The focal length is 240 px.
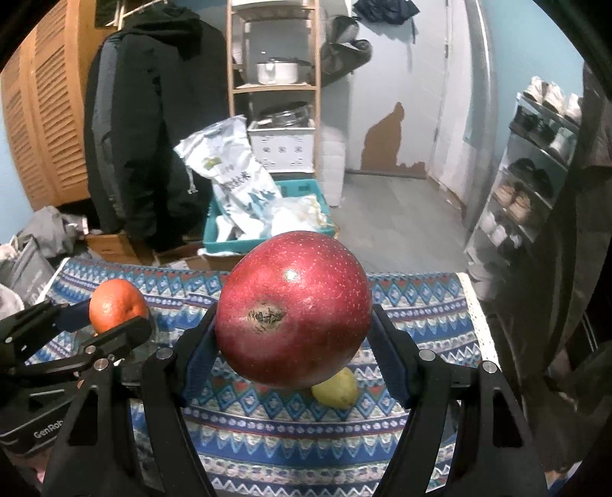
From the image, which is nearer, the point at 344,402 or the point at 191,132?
the point at 344,402

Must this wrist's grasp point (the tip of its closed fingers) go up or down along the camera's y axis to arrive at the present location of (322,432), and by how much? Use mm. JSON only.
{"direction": "down", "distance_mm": 233}

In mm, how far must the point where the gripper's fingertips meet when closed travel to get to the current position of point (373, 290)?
344

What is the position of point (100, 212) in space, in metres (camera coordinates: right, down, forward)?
(-0.700, -0.125, 0.621)

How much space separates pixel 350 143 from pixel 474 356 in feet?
5.01

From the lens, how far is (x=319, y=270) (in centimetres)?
8.0

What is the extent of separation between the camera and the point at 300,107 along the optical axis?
777 mm

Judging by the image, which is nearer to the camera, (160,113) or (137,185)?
(160,113)

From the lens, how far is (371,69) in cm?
113.5

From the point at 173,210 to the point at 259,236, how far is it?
1.097 feet

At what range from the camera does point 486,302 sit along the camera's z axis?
0.76 m

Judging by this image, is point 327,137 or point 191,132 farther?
point 327,137

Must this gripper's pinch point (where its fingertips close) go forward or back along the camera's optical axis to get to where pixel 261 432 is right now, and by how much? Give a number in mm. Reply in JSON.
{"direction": "forward", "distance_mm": 133}

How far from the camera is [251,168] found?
68.2 cm

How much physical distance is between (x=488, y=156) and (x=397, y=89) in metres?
0.74

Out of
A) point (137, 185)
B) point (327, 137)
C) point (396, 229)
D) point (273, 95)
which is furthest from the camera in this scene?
point (396, 229)

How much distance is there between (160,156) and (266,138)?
1.125 ft

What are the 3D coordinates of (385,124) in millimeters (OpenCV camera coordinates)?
(625, -856, 1399)

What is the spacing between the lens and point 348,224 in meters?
1.21

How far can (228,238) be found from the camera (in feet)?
2.14

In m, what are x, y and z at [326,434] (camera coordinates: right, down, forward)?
(0.044, 0.272, 0.261)

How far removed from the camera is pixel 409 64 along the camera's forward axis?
42.14 inches

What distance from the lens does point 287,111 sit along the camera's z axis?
0.77 meters

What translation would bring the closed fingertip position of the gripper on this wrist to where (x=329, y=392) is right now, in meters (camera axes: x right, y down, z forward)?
(0.044, 0.159, 0.144)

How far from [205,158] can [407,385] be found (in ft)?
2.03

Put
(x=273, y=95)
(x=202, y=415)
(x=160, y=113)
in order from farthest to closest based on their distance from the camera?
(x=273, y=95) > (x=160, y=113) > (x=202, y=415)

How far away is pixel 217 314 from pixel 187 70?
0.79m
